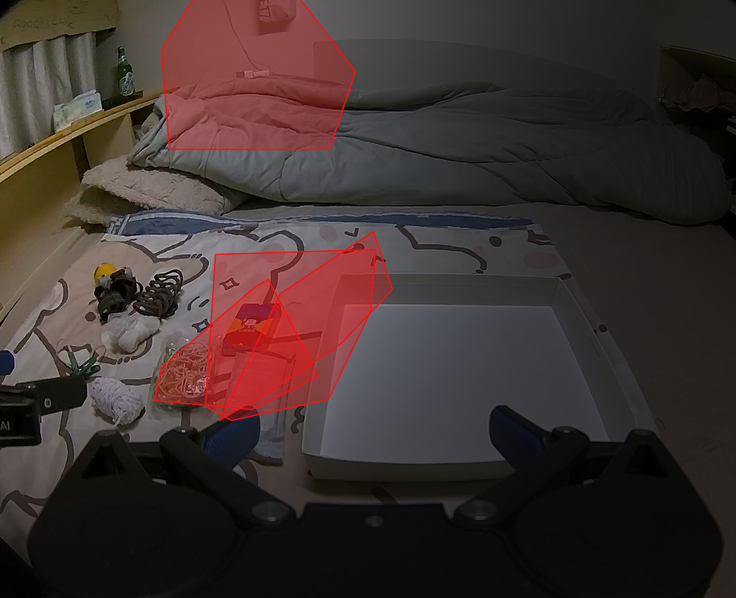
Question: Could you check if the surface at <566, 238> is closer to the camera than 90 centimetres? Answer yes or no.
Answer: yes

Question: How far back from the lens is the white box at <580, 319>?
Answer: 39.6 centimetres

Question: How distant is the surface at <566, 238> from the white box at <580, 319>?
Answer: 33.9 centimetres

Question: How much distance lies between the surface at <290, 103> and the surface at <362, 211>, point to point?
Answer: 44.9 centimetres

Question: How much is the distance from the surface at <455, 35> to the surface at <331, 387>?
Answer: 123.7 centimetres

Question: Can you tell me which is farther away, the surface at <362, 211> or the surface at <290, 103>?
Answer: the surface at <290, 103>

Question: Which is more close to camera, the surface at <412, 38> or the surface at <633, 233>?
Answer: the surface at <633, 233>

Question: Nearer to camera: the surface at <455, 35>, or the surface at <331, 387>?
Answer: the surface at <331, 387>

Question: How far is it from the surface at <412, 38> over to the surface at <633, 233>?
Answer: 95.1 centimetres

